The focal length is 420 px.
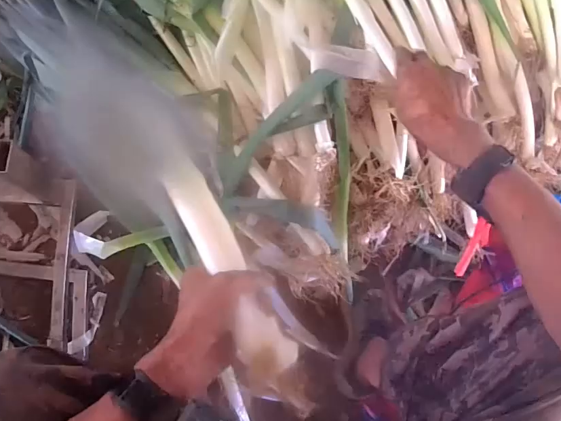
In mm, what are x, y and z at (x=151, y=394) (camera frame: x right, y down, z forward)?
(-101, 147, 297)

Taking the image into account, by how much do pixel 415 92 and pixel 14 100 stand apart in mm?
757

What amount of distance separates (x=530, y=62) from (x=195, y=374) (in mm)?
626

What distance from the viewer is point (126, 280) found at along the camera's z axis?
0.730 m

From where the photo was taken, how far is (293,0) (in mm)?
521

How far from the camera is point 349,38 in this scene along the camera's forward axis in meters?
0.552

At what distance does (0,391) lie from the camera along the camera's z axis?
271 mm

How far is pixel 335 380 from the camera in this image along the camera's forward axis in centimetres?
73.5

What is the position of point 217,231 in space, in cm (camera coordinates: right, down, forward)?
(-6.6, 2.3, 43.7)

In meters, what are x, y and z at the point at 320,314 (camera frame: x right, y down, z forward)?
(0.072, 0.186, 0.733)

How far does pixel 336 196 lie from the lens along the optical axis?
1.899 ft

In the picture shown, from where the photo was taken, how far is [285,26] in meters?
0.543

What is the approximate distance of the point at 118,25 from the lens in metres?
0.702

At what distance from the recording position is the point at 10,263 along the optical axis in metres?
0.706
